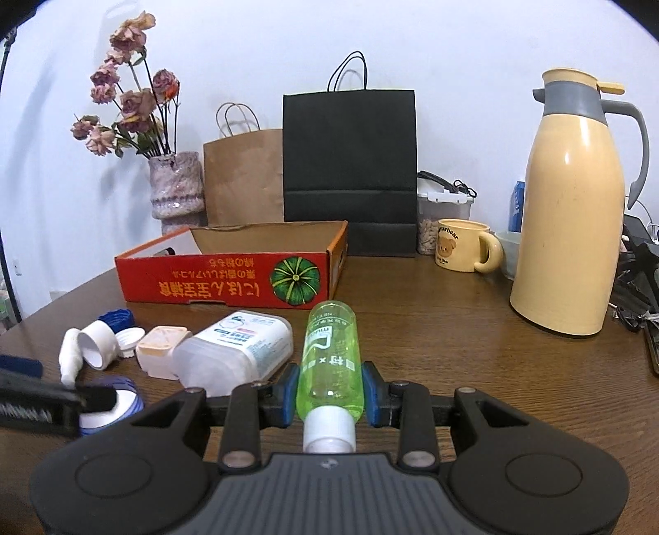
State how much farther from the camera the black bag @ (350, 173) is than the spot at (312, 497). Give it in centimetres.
48.8
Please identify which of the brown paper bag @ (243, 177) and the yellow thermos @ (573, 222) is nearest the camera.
yellow thermos
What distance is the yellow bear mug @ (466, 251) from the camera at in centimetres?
47.0
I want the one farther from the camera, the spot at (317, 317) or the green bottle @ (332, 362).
spot at (317, 317)
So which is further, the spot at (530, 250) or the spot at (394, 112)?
spot at (394, 112)
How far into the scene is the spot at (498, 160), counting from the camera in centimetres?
57.3
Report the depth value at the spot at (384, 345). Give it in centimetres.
28.8
